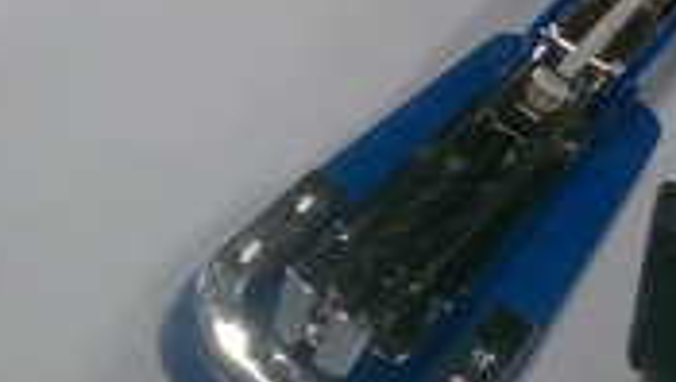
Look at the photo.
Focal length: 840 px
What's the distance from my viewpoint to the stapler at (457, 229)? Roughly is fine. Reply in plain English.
From the viewpoint of this photo, the stapler at (457, 229) is 6in away.
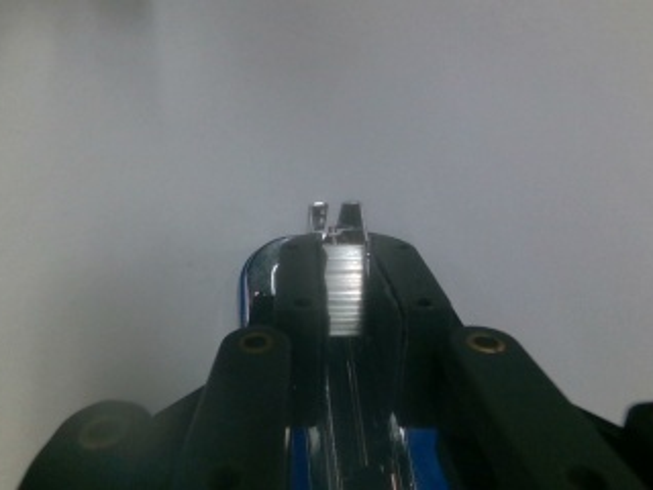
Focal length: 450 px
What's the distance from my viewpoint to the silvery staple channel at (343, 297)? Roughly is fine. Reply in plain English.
From the viewpoint of this photo, the silvery staple channel at (343, 297) is 4in away.
